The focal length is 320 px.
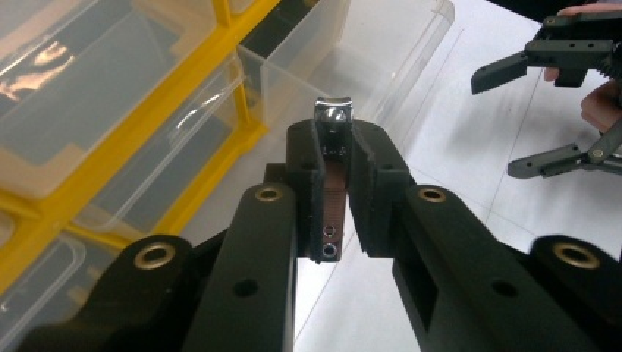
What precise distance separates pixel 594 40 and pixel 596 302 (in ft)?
0.846

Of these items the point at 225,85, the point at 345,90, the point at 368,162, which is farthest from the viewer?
the point at 345,90

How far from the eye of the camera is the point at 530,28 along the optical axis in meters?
0.363

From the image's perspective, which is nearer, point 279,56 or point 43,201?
point 43,201

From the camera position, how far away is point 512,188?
284 mm

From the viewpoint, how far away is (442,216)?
0.233 feet

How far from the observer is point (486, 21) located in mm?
364

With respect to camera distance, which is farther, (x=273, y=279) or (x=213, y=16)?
(x=213, y=16)

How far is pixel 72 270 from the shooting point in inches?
5.51

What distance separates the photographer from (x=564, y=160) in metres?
0.207

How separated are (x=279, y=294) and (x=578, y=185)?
0.347 metres

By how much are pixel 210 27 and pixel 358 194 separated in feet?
0.414

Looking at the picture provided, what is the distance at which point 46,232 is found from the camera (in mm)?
125

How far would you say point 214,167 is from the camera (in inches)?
9.41

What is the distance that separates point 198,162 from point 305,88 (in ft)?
0.316

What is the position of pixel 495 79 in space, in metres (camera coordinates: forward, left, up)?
(0.257, -0.149, 0.078)

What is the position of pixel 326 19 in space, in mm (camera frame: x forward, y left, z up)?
(246, -12, 121)
